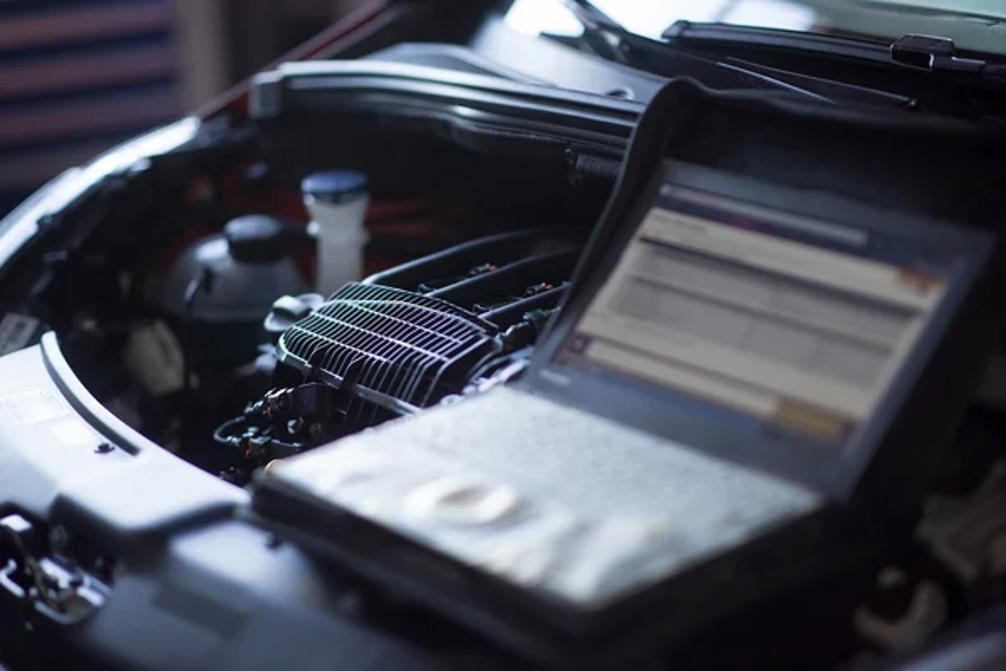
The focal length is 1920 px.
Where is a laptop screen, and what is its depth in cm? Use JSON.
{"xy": [763, 311], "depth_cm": 138.5}
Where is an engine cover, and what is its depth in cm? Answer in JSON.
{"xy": [389, 346], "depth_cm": 156.9}
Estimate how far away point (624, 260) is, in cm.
146.5
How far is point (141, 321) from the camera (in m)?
2.001
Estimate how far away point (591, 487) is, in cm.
129.3
